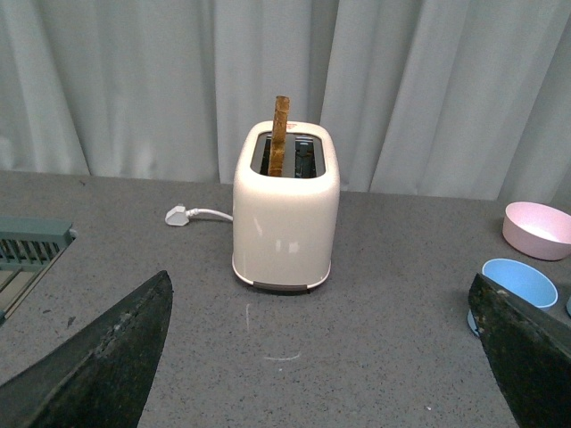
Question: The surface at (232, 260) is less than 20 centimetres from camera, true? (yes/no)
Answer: no

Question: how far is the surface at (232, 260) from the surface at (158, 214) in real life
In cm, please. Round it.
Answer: 19 centimetres

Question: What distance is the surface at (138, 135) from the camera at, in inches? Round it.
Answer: 28 inches

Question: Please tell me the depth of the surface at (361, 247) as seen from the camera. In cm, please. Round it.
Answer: 57 centimetres

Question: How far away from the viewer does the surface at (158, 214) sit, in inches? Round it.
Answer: 24 inches

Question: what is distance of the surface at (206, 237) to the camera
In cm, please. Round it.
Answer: 57 centimetres

